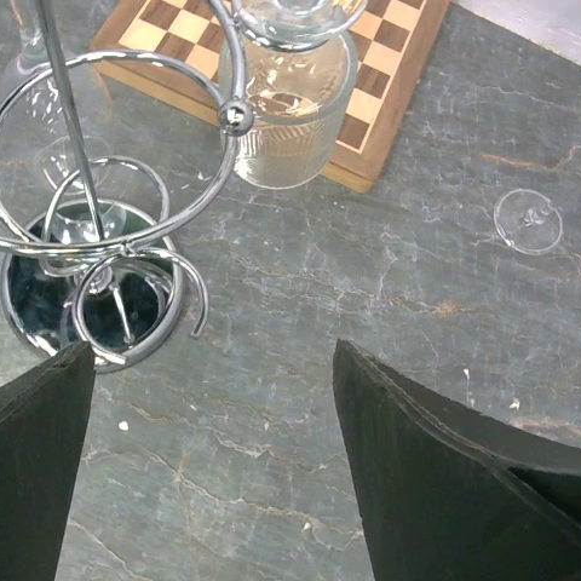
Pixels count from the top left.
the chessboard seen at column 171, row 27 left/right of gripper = left
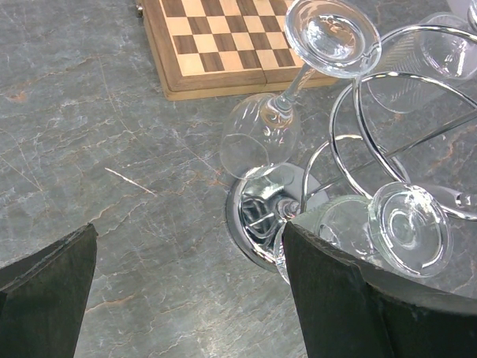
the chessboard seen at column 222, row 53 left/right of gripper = right
